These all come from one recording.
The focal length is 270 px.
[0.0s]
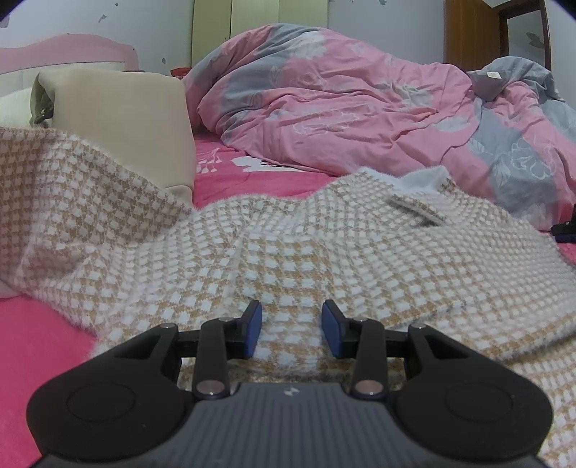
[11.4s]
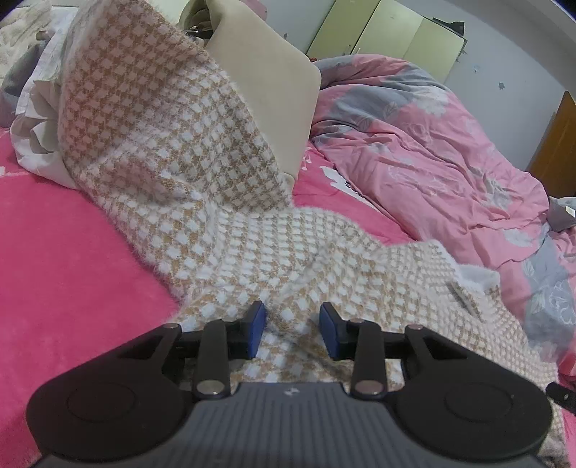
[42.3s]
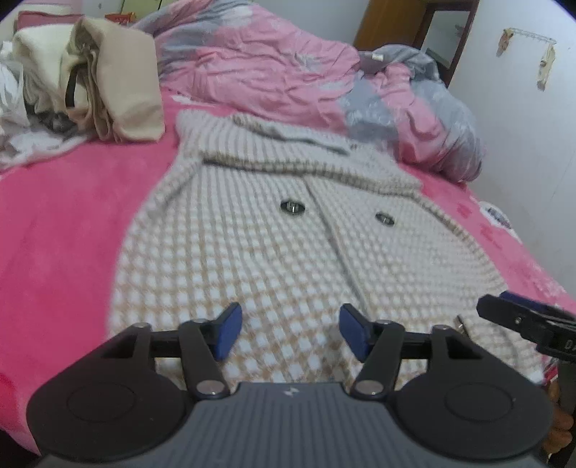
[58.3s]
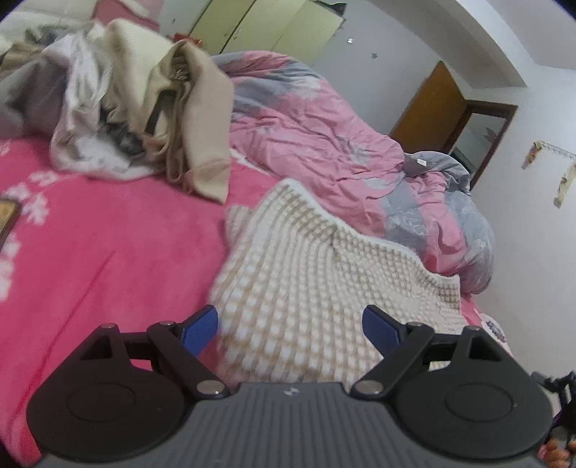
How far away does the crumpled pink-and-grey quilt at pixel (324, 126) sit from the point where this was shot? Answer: 87.9 cm
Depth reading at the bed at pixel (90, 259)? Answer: 17.5 cm
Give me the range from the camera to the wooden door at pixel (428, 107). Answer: 211.3 cm
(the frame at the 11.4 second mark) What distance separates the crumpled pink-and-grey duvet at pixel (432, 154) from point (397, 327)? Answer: 56.7 cm
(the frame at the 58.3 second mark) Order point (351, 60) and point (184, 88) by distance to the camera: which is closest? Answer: Point (184, 88)
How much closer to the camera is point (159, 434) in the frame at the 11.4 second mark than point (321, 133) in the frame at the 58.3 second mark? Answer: 83.2 cm
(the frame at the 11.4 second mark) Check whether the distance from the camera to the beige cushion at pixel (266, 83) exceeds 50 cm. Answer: No
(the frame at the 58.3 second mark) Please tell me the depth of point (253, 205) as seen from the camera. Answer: 48.4 cm
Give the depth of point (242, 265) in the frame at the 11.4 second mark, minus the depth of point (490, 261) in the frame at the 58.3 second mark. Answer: -56.1 cm
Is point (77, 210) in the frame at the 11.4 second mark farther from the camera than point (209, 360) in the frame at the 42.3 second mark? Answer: Yes
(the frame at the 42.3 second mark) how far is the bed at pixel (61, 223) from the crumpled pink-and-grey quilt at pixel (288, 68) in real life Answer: 78.9 cm
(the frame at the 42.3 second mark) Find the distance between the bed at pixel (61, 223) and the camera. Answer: 17.5 cm
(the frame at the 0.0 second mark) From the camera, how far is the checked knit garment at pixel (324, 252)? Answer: 19.4 cm
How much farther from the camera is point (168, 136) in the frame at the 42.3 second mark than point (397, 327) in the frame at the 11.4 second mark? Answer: 21.3 cm
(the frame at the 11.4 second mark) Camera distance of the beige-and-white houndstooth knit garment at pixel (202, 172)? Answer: 19.5 cm
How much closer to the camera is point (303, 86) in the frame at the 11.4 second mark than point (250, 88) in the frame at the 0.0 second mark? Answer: 29.9 cm
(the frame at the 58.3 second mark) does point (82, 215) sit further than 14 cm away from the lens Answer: Yes
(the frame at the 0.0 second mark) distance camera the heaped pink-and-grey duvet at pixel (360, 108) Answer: 50.1 cm
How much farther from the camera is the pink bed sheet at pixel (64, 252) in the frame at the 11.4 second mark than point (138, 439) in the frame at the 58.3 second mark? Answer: 8.8 cm
